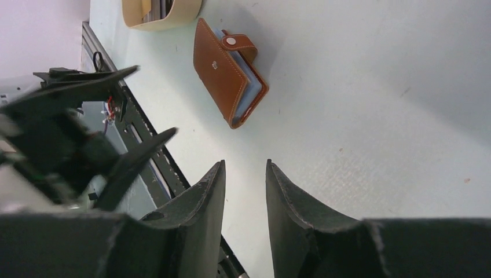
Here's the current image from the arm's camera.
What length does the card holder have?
about 113 mm
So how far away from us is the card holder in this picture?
about 252 mm
